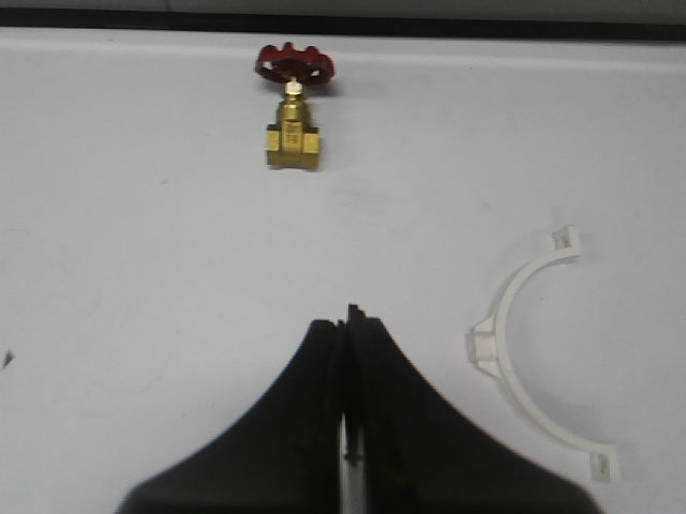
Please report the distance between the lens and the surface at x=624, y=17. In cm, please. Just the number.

39.4

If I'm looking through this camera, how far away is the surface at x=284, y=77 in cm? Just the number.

35.8

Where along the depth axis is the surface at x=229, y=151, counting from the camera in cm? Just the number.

35.6

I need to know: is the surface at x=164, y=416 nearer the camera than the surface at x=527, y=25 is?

yes

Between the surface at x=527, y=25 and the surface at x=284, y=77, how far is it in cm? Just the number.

19.2

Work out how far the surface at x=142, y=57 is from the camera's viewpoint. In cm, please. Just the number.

37.5

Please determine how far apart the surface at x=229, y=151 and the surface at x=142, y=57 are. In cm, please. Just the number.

9.7

